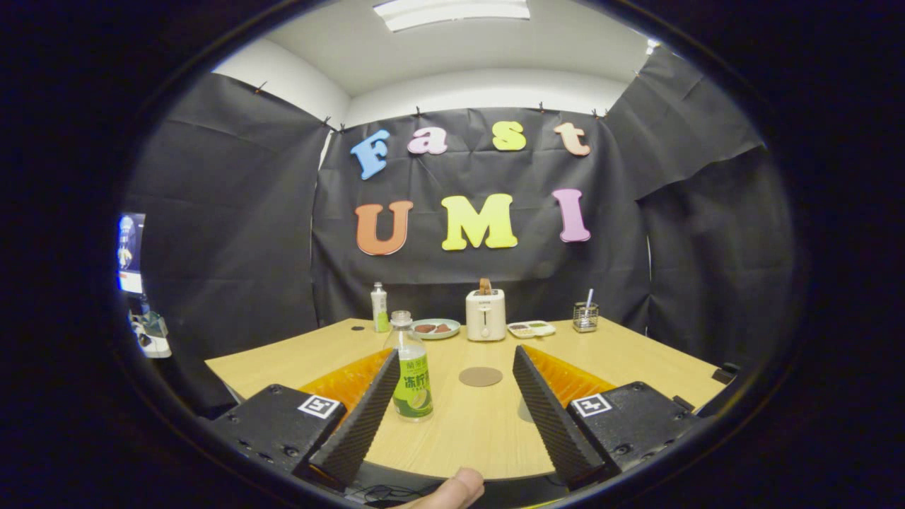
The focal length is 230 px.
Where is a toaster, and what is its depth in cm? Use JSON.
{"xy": [486, 315], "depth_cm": 69.0}
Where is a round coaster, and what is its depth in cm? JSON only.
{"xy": [481, 376], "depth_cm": 44.1}
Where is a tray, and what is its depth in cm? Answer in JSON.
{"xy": [532, 329], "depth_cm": 74.4}
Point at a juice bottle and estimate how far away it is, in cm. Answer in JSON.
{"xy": [412, 372], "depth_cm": 26.4}
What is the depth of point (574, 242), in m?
0.986
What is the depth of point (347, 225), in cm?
110.2
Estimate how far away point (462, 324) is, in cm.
99.0
